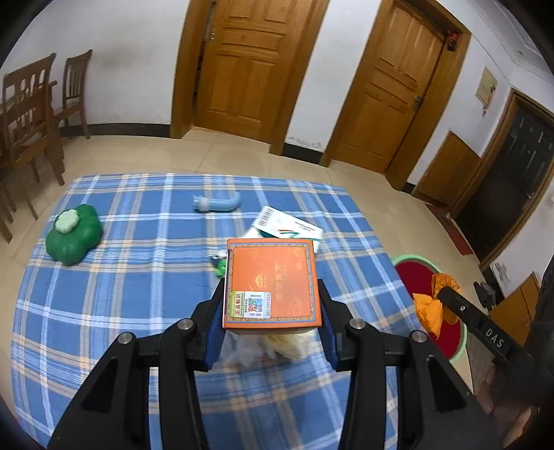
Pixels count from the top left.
> depth of the spot at <325, 92>
In metres, please. Tell me briefly.
Close to 1.3 m.
> Tell me how far into the scene the spot at <350, 240> sits, measured from the camera. In metres, please. Tell me briefly.
I'd estimate 0.3 m.
> Depth-wise, the spot at <103, 228> or the spot at <195, 97>: which comes first? Tell me briefly.
The spot at <103, 228>, it seems.
